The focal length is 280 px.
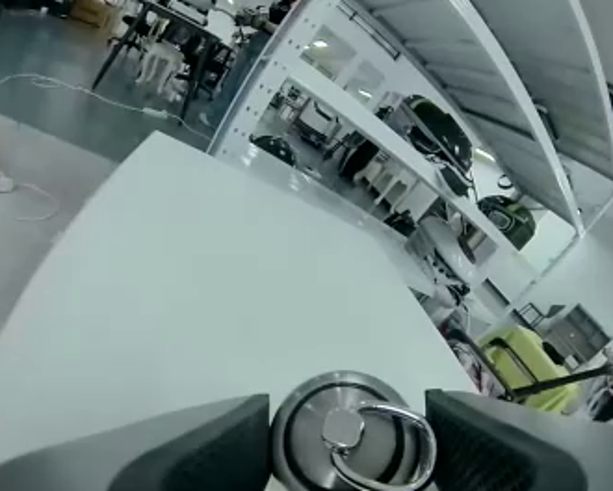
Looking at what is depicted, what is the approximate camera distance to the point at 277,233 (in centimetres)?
48.2

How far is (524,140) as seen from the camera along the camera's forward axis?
0.97m

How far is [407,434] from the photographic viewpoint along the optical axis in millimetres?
89

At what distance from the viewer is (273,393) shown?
0.22 metres

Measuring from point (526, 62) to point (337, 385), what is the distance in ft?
5.88

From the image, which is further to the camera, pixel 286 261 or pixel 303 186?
pixel 303 186

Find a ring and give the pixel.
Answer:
(342, 441)

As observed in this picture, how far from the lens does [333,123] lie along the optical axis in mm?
5115

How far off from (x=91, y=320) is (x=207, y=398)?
0.10 m

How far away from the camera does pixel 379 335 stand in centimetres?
39.0

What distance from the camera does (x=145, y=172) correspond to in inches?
15.44

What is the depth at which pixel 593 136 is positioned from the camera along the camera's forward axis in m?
1.04

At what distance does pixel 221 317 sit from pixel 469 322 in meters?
2.16

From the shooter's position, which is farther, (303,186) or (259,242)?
(303,186)

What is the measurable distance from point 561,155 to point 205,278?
2442mm

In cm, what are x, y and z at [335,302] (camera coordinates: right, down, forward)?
(4.2, 8.4, 40.5)

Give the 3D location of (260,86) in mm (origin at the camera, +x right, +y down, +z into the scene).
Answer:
(-111, -366, 608)

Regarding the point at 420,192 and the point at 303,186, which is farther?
the point at 420,192
